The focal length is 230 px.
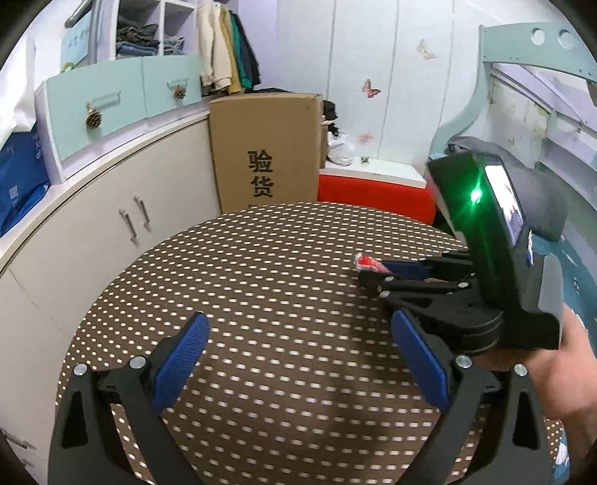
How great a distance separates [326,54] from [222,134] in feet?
2.99

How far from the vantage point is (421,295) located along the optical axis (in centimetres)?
13.4

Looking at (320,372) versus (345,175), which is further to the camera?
(345,175)

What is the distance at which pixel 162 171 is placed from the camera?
63.5 cm

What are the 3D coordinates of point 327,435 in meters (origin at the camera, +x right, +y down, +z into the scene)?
(0.020, 0.131, 0.117)

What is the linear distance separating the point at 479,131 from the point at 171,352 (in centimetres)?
194.7

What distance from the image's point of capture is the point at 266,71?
119.2 centimetres

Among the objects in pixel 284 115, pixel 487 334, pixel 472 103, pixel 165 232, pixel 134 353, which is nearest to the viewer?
pixel 487 334

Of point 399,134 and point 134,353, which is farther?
point 399,134

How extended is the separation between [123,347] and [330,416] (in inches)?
7.38

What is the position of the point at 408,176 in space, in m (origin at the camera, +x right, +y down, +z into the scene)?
(0.682, -0.413, 1.291)

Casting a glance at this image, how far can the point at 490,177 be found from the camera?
0.08 m

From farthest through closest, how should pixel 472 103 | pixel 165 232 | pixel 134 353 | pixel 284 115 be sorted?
pixel 472 103, pixel 284 115, pixel 165 232, pixel 134 353

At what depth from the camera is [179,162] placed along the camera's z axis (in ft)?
2.34

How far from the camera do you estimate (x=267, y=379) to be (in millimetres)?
151

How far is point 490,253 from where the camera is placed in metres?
0.09

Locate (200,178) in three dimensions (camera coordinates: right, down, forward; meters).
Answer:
(-0.402, -0.263, 0.869)

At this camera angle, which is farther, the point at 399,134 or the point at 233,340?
the point at 399,134

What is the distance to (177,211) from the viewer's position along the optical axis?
2.472ft

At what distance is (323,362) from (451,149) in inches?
64.60

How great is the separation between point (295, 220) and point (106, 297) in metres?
0.26

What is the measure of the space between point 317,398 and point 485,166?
7.06 inches

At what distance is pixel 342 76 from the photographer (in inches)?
46.36
